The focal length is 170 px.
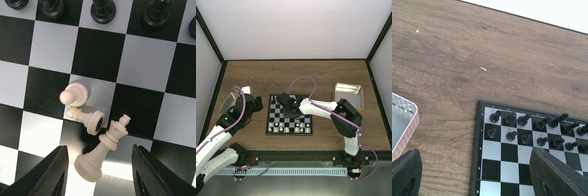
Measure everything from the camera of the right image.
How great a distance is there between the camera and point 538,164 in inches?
3.51

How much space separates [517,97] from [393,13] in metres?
0.366

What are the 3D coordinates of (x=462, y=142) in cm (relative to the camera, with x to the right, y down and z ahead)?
(-4.9, 8.0, 30.4)

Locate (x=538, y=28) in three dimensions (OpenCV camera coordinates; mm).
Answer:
(149, -215, 545)

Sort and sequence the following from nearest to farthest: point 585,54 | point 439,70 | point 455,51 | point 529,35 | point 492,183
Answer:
point 492,183, point 439,70, point 455,51, point 529,35, point 585,54

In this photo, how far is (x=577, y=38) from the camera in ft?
1.898

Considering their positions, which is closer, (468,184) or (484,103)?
(468,184)

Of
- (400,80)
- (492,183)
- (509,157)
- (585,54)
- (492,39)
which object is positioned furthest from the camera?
(585,54)

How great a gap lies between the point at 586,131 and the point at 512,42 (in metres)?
0.280

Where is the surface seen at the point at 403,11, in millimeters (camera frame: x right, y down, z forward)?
(-221, -222, 418)

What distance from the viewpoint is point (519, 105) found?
0.381m

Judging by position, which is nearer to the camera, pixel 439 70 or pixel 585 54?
pixel 439 70

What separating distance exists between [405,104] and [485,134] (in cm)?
14.8

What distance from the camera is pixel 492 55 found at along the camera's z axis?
431 mm

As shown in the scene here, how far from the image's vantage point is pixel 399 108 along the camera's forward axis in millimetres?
294

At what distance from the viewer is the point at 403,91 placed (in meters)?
0.315

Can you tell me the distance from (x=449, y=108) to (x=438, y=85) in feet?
0.185

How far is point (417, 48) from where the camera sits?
0.375 m

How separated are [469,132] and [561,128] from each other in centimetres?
18.9

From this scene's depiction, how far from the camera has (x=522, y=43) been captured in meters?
0.488

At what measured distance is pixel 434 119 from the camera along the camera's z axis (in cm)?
30.9

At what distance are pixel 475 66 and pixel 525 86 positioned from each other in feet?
0.412

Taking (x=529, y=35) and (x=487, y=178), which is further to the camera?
(x=529, y=35)
